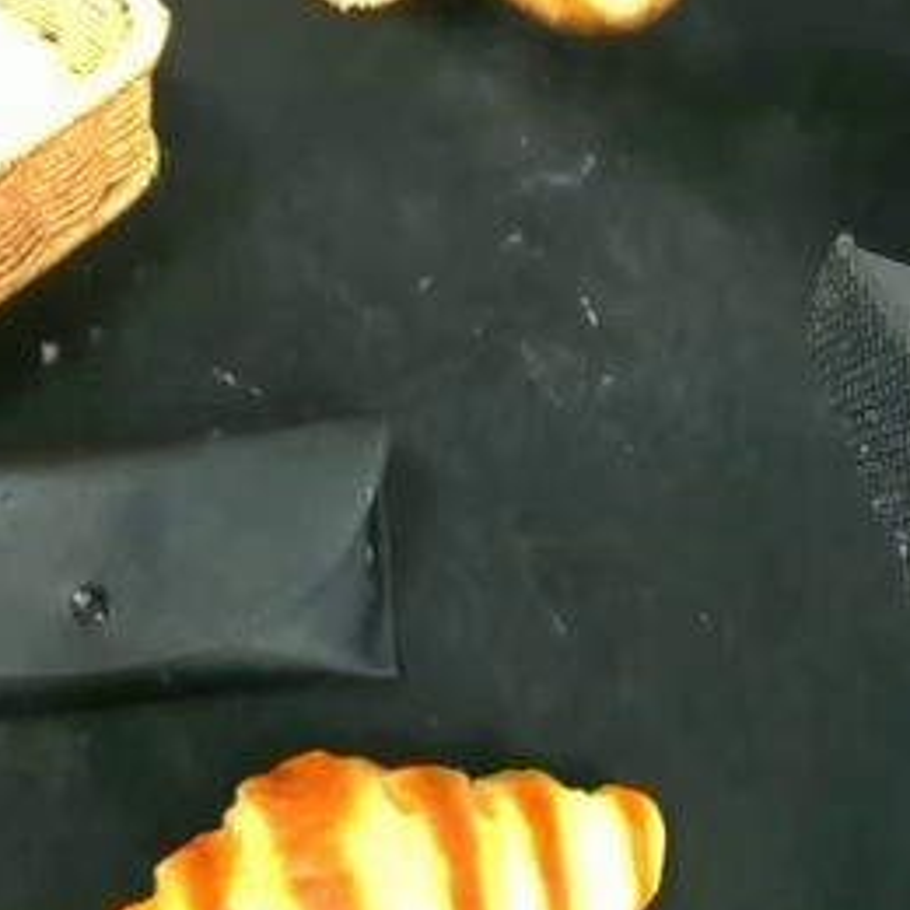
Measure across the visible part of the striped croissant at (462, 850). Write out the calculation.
Physical size ≈ 12.2 cm
Edges: (174, 856), (664, 847)
Size in pixels = √((664 - 174)² + (856 - 847)²) = 490 px
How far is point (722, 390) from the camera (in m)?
0.37
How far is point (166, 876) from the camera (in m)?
0.27
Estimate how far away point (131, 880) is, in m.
0.28
